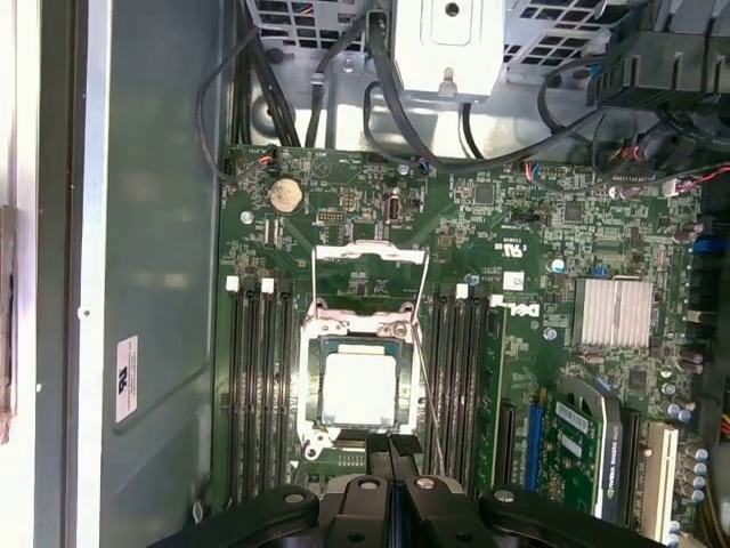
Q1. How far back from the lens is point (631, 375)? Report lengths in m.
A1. 0.297 m.

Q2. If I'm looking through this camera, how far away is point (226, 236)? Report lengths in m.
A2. 0.282 m.

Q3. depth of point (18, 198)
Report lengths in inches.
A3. 5.0 in.

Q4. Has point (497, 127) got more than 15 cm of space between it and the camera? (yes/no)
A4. Yes.

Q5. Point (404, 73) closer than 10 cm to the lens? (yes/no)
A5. No.

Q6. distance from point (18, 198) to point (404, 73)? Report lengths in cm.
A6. 15.3 cm.

